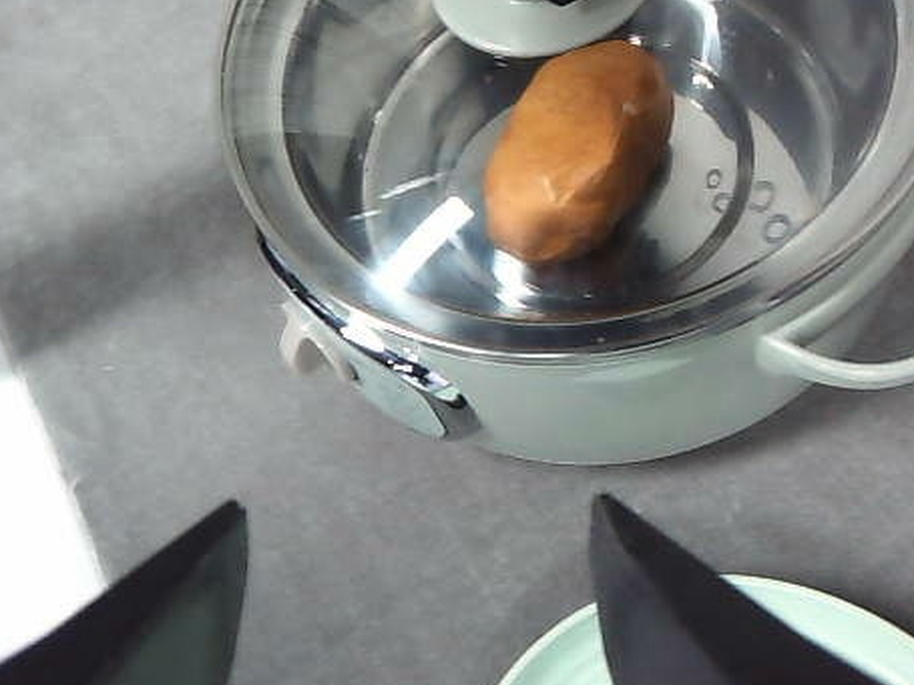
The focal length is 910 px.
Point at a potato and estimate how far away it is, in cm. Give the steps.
Location: (579, 153)
Endpoints: (524, 260), (632, 45)
Size in the image = sqrt((632 - 524)**2 + (260 - 45)**2) = 241 px
Physical size ~ 8.9 cm
Distance = focal length * physical size / size in the image = 910 * 8.9 / 241 = 33.6 cm
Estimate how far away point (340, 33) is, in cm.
37.6
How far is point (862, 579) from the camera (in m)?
0.340
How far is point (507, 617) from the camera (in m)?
0.365
